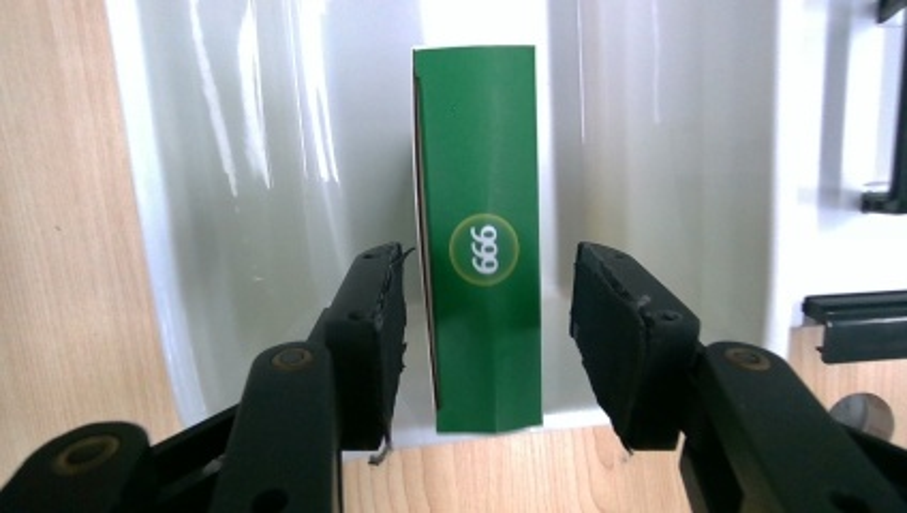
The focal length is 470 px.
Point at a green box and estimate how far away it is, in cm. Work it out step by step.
Position in the image: (478, 144)
Opposite edges: (473, 47), (483, 429)
Apparent size = √((483 - 473)² + (429 - 47)²) = 382 px
Real size ≈ 9.1 cm
Depth = focal length × real size / apparent size = 470 × 9.1 / 382 = 11.2 cm
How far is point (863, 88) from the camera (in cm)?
23.1
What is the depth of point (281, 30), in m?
0.23
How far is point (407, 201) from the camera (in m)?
0.24
